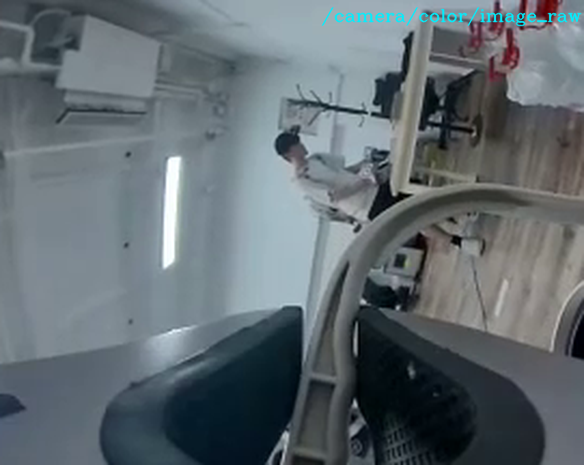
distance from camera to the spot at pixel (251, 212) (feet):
11.6
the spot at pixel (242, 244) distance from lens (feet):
12.0
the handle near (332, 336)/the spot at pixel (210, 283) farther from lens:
spot at pixel (210, 283)
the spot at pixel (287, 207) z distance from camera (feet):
11.3
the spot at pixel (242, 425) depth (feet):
0.3
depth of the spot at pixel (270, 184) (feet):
11.2
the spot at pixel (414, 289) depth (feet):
10.0
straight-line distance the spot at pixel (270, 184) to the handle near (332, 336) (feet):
11.0
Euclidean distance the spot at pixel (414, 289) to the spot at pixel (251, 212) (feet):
6.1
